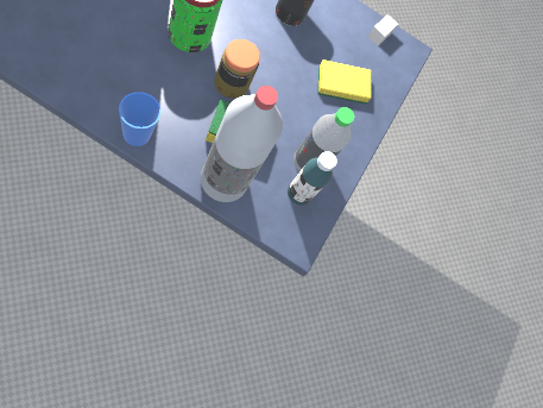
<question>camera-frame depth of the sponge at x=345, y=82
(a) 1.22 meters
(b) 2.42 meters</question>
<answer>a</answer>
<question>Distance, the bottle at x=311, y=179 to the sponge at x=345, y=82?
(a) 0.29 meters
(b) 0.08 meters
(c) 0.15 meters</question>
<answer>a</answer>
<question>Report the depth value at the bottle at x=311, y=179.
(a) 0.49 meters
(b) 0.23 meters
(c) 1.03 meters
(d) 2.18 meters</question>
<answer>c</answer>
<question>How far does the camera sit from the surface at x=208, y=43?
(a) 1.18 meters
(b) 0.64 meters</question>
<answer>a</answer>
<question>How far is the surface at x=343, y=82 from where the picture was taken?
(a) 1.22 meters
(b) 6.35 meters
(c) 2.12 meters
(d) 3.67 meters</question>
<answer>a</answer>
